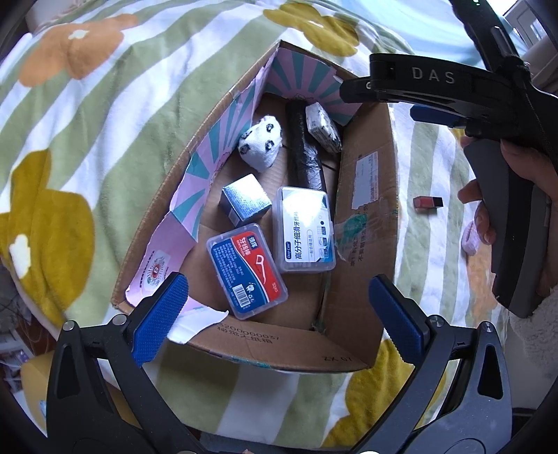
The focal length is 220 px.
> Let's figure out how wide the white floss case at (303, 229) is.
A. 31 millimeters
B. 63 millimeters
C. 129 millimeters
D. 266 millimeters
B. 63 millimeters
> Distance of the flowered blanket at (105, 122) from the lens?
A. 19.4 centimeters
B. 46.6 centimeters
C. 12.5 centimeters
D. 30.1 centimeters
A. 19.4 centimeters
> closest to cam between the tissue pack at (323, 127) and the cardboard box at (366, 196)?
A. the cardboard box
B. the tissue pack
A. the cardboard box
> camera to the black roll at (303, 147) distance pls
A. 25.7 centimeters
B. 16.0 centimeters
A. 25.7 centimeters
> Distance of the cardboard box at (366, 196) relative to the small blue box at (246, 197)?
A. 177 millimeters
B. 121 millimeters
B. 121 millimeters
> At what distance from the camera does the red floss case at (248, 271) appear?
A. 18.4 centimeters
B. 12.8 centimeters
A. 18.4 centimeters
